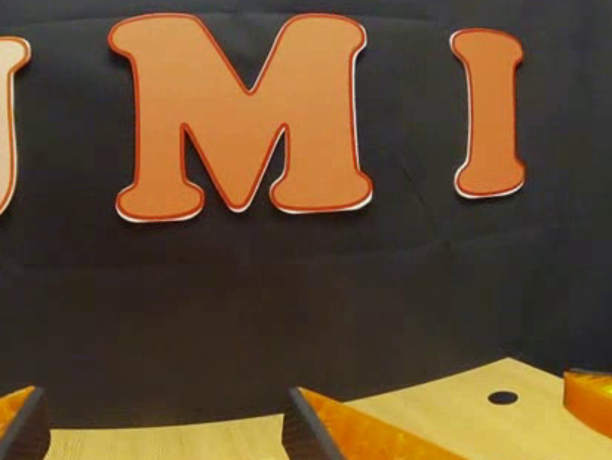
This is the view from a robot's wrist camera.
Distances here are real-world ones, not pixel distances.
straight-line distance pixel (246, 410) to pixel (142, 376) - 19 cm
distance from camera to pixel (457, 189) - 77 cm
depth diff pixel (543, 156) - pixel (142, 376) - 14 cm
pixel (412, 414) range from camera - 72 cm
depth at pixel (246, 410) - 74 cm
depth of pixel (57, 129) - 58 cm
